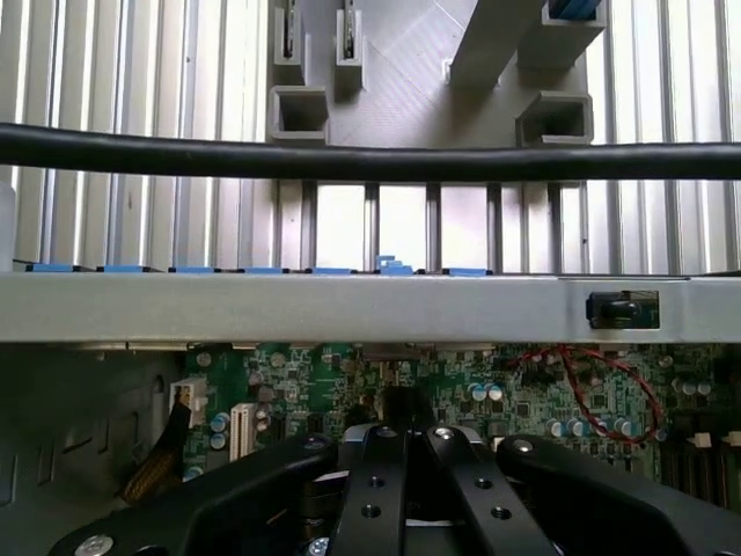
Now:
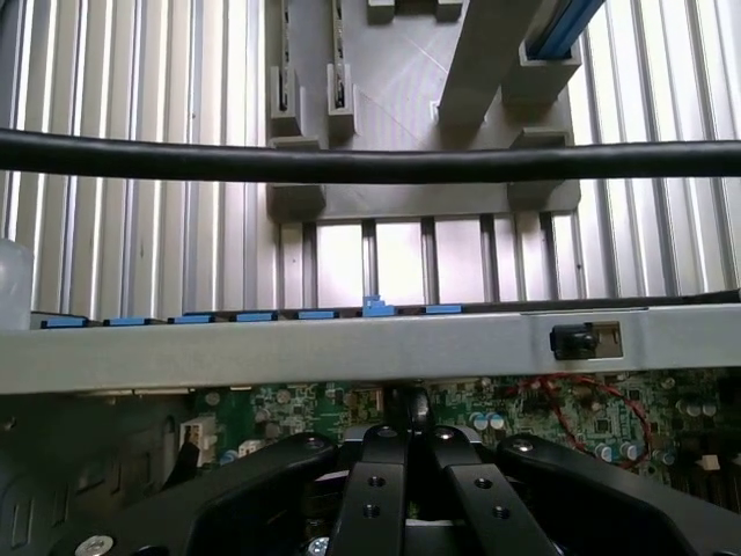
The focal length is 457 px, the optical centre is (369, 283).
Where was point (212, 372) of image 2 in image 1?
[222, 326]
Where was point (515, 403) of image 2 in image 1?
[514, 375]
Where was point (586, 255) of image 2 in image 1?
[592, 229]
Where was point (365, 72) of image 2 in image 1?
[375, 22]
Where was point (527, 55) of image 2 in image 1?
[550, 13]
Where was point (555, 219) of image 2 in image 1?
[563, 191]
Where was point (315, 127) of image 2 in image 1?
[320, 78]
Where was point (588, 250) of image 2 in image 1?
[595, 225]
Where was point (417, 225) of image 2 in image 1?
[422, 189]
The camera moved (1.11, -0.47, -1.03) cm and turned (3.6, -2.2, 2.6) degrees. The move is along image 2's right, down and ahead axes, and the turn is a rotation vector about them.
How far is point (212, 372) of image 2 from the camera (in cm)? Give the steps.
Same point in image 1: (222, 326)
Lens distortion: small
Without the rotation = (222, 326) rotated by (-3.6, 2.2, -2.6) degrees = (243, 361)
Shift in x = 243 − 212 = 31 px
Pixels from centre = 243 − 369 = -126 px
Depth = (focal length × move right − pixels from centre × move ahead) / shift = (457 × 1.11 − (-126) × (-1.03)) / 31 = (507.27 − 129.78) / 31 = 377.49 / 31 = 12.2 cm
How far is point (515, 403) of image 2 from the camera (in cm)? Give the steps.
Same point in image 1: (514, 375)
Lens distortion: small
Without the rotation = (514, 375) rotated by (-3.6, 2.2, -2.6) degrees = (541, 399)
Shift in x = 541 − 515 = 26 px
Pixels from centre = 541 − 369 = 172 px
Depth = (focal length × move right − pixels from centre × move ahead) / shift = (457 × 1.11 − 172 × (-1.03)) / 26 = (507.27 − (-177.16)) / 26 = 684.43 / 26 = 26.3 cm
